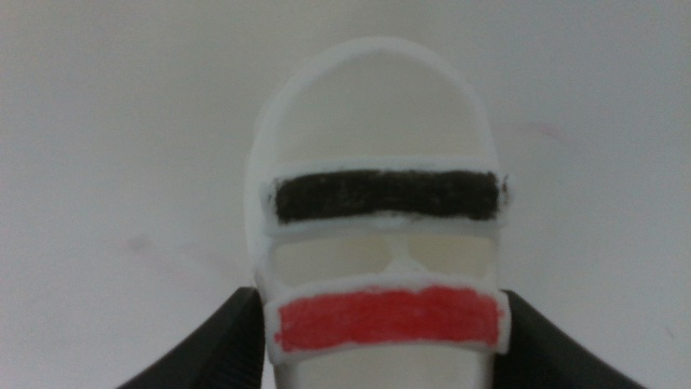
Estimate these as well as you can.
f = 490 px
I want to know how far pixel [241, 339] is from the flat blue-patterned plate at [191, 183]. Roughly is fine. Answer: I can't find the flat blue-patterned plate in this picture.
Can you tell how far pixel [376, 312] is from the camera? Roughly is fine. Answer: ~8 centimeters
